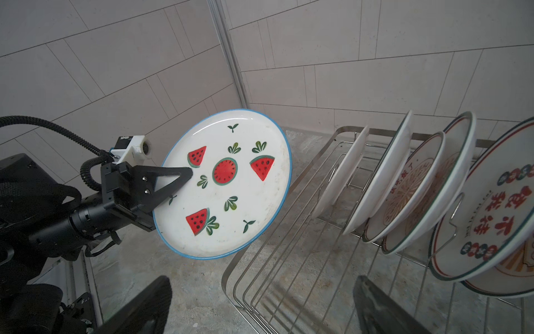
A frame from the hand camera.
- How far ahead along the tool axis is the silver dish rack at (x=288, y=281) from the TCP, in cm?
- 16.2cm
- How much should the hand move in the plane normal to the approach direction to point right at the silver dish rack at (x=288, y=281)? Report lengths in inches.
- 2.3in right, then 8.5in down
